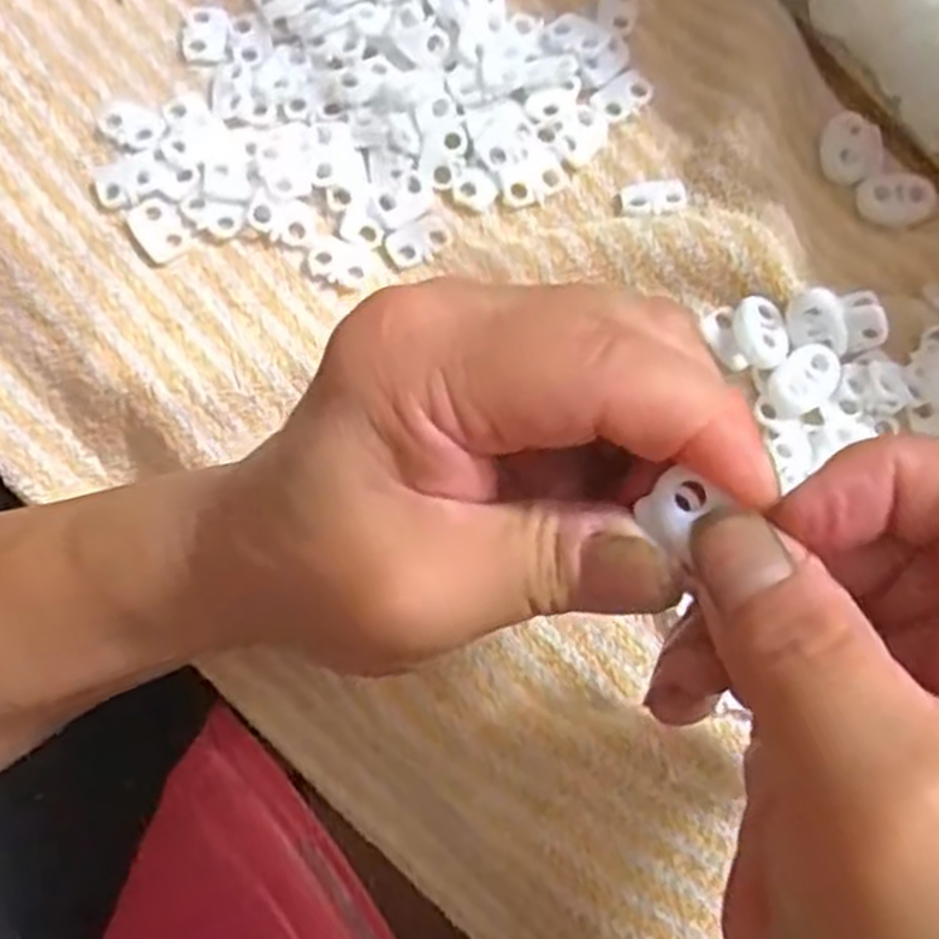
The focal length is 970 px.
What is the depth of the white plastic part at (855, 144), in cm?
29.0
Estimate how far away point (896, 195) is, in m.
0.28
